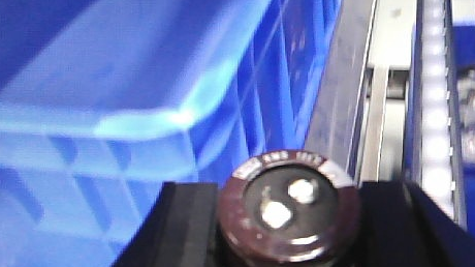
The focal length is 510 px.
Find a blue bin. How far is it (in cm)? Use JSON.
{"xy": [149, 3], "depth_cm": 62.3}
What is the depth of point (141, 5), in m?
0.620
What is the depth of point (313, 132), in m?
0.421
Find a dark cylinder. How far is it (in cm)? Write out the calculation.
Position in the image: (289, 203)
Endpoints: (227, 247), (350, 247)
Apparent size = 350 - 227 = 123 px
True size: about 2.2 cm
Distance = focal length * true size / apparent size = 510 * 2.2 / 123 = 9.1 cm
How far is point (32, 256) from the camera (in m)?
0.298
